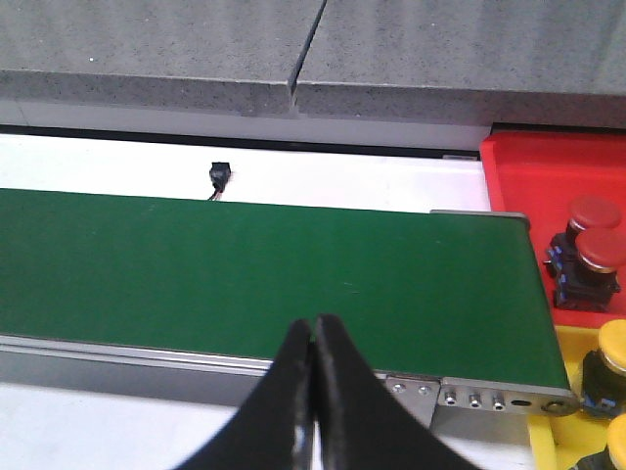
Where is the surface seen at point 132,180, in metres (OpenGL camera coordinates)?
(-0.207, 0.050, -0.565)

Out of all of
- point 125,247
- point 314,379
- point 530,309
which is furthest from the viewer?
point 125,247

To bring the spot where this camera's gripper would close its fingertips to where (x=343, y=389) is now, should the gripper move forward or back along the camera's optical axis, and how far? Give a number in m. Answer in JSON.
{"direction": "back", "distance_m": 0.036}

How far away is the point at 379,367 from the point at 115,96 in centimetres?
44.8

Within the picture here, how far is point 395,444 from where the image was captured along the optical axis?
65 millimetres

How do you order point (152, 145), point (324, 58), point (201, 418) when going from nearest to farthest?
point (201, 418), point (324, 58), point (152, 145)

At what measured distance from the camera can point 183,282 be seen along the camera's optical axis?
0.358 metres

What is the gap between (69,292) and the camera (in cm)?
35.9

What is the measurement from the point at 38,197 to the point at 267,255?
0.748ft

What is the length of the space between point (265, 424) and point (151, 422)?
329 millimetres

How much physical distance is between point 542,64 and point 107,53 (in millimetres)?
502

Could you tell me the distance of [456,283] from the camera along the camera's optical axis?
347 millimetres

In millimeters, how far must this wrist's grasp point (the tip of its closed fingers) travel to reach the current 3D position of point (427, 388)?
207

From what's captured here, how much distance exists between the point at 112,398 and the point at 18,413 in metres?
0.071

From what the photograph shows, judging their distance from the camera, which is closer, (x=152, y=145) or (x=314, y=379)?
(x=314, y=379)

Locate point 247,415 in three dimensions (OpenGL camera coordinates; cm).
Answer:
(-0.9, -2.9, -7.4)

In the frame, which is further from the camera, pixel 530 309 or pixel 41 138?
pixel 41 138

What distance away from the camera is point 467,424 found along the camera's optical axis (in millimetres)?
345

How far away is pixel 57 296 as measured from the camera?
357 mm

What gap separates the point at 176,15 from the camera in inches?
26.37

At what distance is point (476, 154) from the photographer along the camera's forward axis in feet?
1.851

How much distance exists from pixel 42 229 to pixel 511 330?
37.4cm

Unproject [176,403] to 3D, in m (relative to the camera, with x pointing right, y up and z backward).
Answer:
(-0.101, -0.136, -0.366)

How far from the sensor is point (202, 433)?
350mm

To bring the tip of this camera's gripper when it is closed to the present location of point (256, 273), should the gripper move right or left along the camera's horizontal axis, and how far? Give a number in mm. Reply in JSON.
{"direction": "left", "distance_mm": 43}

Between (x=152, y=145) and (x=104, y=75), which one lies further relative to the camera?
(x=152, y=145)

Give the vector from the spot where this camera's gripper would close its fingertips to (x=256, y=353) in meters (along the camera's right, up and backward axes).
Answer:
(-0.038, -0.052, -0.196)
